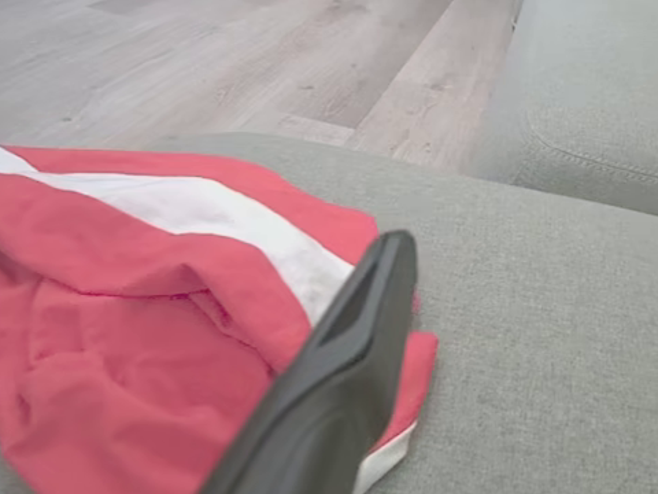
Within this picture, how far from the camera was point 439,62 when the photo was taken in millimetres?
1733

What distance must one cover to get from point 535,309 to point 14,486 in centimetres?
21.4

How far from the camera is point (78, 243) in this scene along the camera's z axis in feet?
1.043

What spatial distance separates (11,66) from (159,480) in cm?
136.5

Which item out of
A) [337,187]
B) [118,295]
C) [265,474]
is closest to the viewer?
[265,474]

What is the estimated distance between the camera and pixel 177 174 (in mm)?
380

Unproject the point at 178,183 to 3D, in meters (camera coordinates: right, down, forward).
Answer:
(-0.065, -0.030, 0.340)

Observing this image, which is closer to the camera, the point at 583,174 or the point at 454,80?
the point at 583,174

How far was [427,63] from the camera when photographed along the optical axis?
1.703m

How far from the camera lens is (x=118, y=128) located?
125.8cm

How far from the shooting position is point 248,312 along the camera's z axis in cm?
26.2

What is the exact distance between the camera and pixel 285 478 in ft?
0.243

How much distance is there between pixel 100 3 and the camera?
177.5 cm

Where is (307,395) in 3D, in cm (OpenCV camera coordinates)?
(-0.2, 1.7, 8.3)

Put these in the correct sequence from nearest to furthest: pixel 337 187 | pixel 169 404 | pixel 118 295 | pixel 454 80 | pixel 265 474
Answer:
1. pixel 265 474
2. pixel 169 404
3. pixel 118 295
4. pixel 337 187
5. pixel 454 80

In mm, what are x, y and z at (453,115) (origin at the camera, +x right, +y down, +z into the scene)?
(264, -286, 1452)

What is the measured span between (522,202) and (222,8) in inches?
62.10

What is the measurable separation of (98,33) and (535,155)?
1.253m

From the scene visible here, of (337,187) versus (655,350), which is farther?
(337,187)

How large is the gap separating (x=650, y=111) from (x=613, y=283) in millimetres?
359

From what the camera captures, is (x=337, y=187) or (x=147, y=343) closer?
(x=147, y=343)

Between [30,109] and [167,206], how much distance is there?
107.1 cm

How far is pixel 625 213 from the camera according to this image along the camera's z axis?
44.8 centimetres
